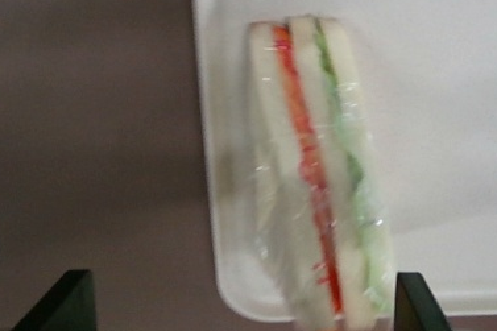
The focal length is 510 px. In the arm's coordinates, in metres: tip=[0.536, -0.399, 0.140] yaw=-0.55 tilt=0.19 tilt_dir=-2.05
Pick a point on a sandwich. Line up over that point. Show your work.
Sandwich: pixel (321, 182)
Spot straight below the gripper: (258, 146)
Offset right in the picture ~ 0.028 m
Offset up in the picture ~ -0.002 m
Picture right, in the arm's axes = (cos(yaw), sin(yaw)) = (cos(-0.55), sin(-0.55)) = (0.853, -0.523)
Picture up, in the arm's axes = (-sin(yaw), cos(yaw)) = (0.523, 0.853)
Move = offset right * picture right + offset up * picture up = 0.028 * (0.853, -0.523) + (-0.002) * (0.523, 0.853) = (0.023, -0.016) m
Target = tip + move = (0.536, -0.399) + (0.023, -0.016) = (0.559, -0.415) m
Length of the move = sqrt(0.023**2 + (-0.016)**2) = 0.028 m
Lined up to begin with (within 0.02 m)? 0.028 >= 0.02, so no
